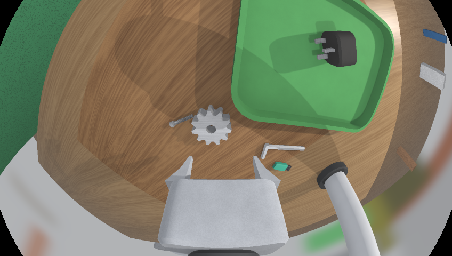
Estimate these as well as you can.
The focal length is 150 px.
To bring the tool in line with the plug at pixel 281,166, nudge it right.
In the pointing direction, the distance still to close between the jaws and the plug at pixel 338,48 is 3.0 cm.
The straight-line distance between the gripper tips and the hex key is 12.9 cm.
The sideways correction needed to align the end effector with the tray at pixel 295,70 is 10.1 cm to the right.
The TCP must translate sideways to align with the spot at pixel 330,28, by 15.2 cm to the right.
